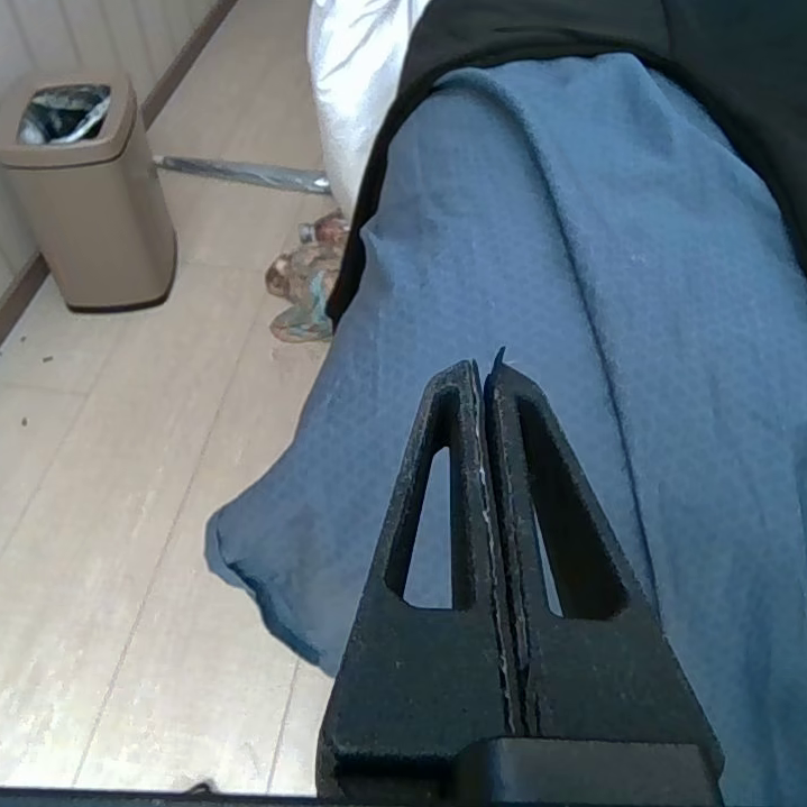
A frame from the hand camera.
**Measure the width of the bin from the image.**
20.2 cm

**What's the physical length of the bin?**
37.0 cm

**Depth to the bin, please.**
104.2 cm

